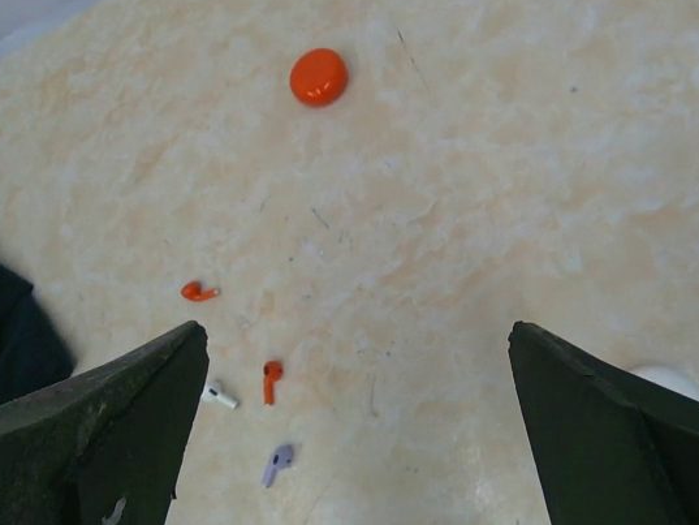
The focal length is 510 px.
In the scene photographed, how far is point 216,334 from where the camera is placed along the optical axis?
41.0 centimetres

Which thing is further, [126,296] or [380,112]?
[126,296]

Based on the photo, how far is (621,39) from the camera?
333 mm

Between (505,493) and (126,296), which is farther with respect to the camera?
(126,296)

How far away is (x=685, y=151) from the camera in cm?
29.8

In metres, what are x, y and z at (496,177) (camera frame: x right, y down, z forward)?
(0.101, -0.058, 0.345)

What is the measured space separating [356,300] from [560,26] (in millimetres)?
244

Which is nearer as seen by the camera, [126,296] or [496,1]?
[496,1]

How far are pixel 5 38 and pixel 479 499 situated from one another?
2.479ft

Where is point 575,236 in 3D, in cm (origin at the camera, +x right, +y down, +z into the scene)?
(14.2, -1.6, 31.3)

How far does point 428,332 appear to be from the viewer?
0.337 metres

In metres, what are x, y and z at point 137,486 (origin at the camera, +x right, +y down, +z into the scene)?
(-0.043, 0.045, 0.105)

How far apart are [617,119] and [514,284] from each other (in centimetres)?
12.7

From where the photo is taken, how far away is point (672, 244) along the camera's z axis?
28.9cm

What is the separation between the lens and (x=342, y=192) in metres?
0.394

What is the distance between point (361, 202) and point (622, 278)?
0.186 metres

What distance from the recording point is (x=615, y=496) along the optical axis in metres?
0.087

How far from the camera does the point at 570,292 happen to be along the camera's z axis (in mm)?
306

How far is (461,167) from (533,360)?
0.250 meters

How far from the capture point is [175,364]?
12.4 centimetres

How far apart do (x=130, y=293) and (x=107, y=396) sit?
396 millimetres

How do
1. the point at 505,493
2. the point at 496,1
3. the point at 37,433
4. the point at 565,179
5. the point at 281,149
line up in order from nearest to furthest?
1. the point at 37,433
2. the point at 505,493
3. the point at 565,179
4. the point at 496,1
5. the point at 281,149

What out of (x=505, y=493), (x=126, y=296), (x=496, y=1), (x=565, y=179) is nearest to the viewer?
(x=505, y=493)
